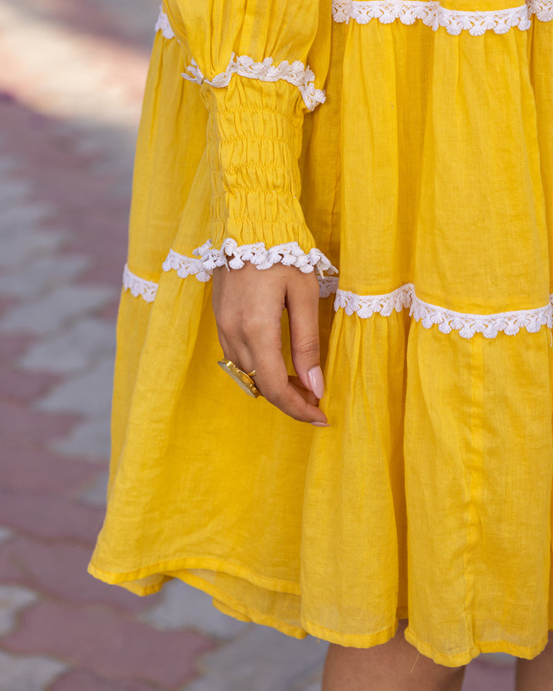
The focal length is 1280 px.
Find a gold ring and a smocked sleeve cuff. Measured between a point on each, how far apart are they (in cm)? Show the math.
Gold ring: at (241, 378), depth ~ 92.1 cm
Smocked sleeve cuff: at (257, 178), depth ~ 92.1 cm
Difference in the image plane ~ 14.4 cm
Depth difference = 92.1 - 92.1 = 0.0 cm
Total distance = sqrt(difference in the image plane**2 + depth difference**2) = sqrt(14.4**2 + 0.0**2) = 14.4 cm
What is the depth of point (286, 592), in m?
1.05
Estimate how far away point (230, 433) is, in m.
1.05
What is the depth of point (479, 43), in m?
0.88
